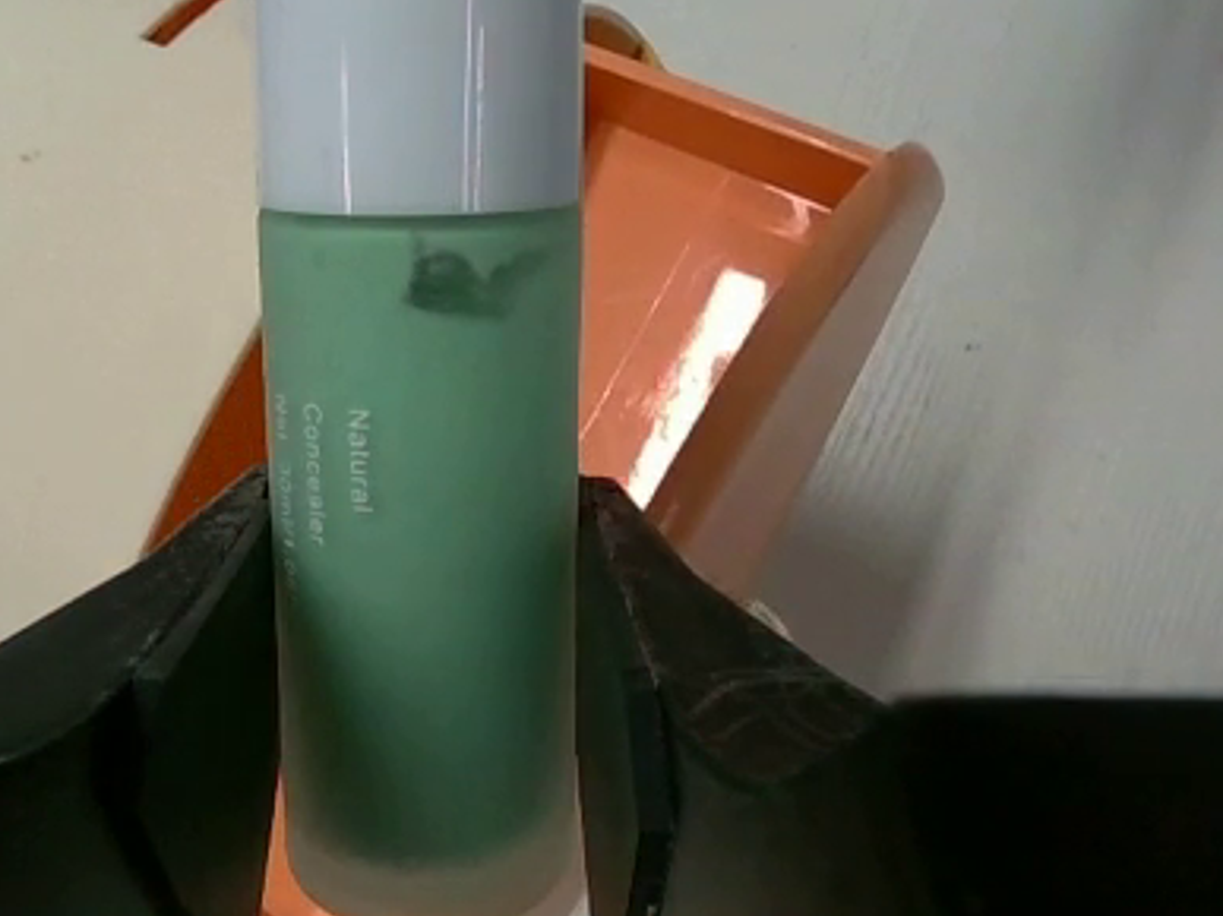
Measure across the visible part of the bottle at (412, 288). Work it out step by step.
Actual size ≈ 3.1 cm
Edges: (263, 290), (579, 287)
Apparent size = √((579 - 263)² + (290 - 287)²) = 316 px
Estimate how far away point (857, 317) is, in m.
0.214
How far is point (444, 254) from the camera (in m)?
0.113
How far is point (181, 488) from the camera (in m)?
0.199
